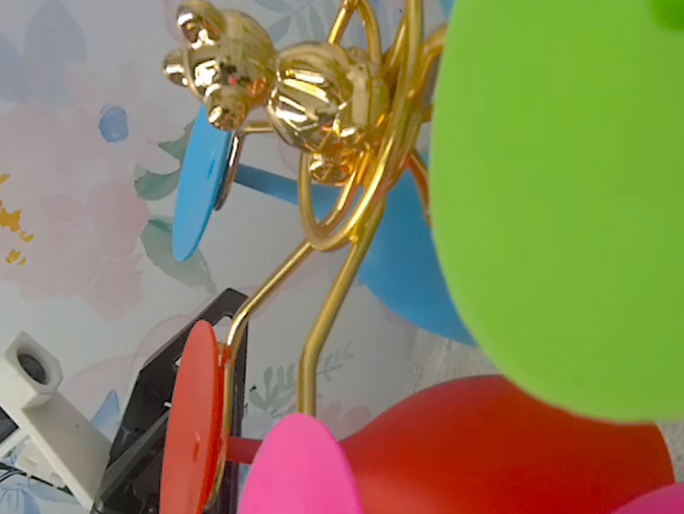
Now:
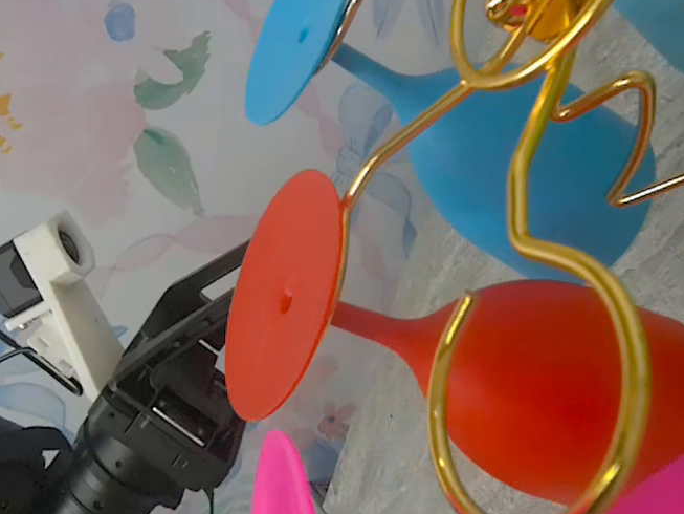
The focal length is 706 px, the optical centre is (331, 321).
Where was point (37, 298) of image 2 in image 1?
[12, 426]
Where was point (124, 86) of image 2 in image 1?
[124, 183]
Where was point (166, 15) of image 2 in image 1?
[156, 110]
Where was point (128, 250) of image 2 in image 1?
[147, 336]
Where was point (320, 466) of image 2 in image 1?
out of view
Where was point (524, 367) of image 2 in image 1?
[445, 475]
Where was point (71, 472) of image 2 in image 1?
out of view
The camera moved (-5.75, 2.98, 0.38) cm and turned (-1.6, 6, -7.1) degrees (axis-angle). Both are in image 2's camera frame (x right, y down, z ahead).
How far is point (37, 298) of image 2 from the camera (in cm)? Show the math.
Same point in image 1: (12, 426)
Lens distortion: small, but non-square pixels can throw off triangulation
Estimated depth ≈ 34.4 cm
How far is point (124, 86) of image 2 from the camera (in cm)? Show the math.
Same point in image 1: (124, 183)
Lens distortion: small, but non-square pixels can throw off triangulation
Estimated depth ≈ 62.2 cm
